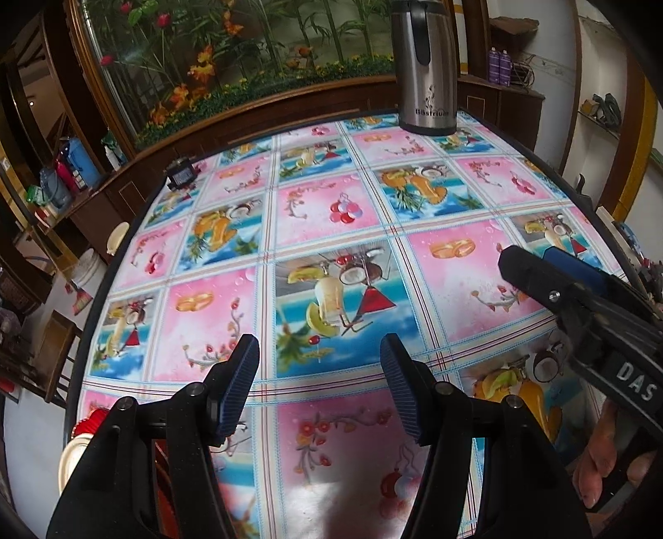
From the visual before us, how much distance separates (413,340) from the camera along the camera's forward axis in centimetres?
19.5

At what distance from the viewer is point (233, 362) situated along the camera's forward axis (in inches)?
3.67

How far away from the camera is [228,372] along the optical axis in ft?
0.283

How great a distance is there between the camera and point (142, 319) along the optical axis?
0.882 ft

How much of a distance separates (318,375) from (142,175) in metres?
1.502

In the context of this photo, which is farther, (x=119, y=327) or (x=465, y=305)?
(x=119, y=327)

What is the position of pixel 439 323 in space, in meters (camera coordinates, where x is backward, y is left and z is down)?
(-0.197, -0.103, 0.044)

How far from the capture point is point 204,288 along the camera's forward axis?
0.277 m

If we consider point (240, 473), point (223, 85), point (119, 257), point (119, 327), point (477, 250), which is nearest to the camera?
point (240, 473)

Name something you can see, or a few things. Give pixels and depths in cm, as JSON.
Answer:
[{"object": "small dark jar", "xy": [181, 174], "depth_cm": 45.8}, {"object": "steel thermos jug", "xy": [427, 70], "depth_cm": 31.3}]

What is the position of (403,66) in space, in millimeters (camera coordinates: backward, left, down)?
(-335, -155, -372)

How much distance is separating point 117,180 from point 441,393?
1.598 meters

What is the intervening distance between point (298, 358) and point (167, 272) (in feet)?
0.765

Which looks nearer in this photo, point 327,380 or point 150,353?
point 327,380

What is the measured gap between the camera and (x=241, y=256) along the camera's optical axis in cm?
29.7

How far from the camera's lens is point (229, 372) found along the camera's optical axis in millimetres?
86

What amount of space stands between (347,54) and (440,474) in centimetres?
140.4

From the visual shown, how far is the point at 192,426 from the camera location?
56 millimetres
